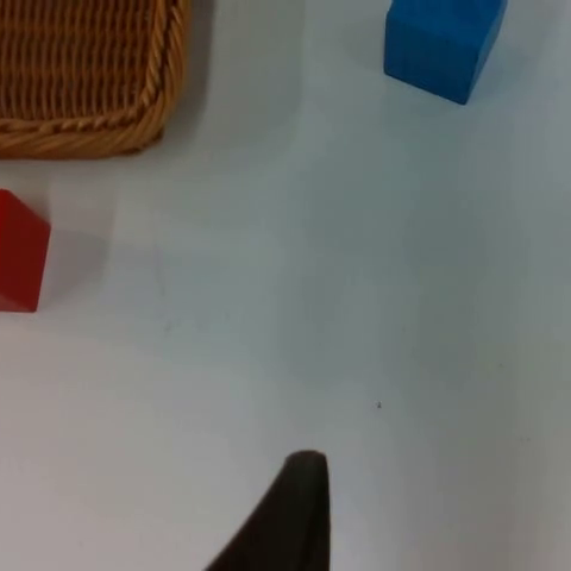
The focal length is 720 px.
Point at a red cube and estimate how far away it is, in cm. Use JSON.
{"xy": [14, 234], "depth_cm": 33.9}
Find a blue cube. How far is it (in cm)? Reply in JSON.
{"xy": [440, 41], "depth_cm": 35.6}
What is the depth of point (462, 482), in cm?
34.6
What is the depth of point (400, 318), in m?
0.37
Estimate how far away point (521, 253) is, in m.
0.38
